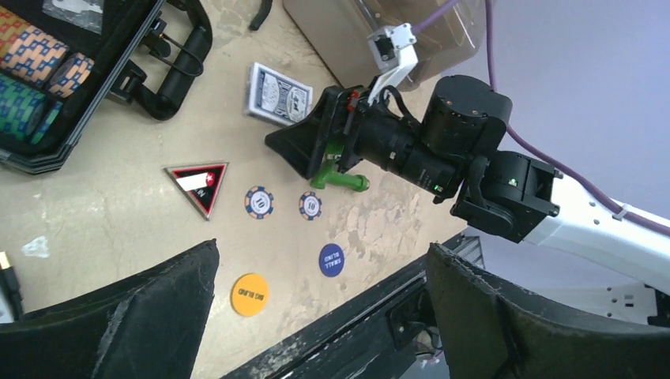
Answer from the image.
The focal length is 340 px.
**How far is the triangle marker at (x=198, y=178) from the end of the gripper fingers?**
Distance is 0.261 m.

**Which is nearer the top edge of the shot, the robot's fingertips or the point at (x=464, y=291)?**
The robot's fingertips are closer to the top edge than the point at (x=464, y=291).

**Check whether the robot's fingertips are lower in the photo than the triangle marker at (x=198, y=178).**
Yes.

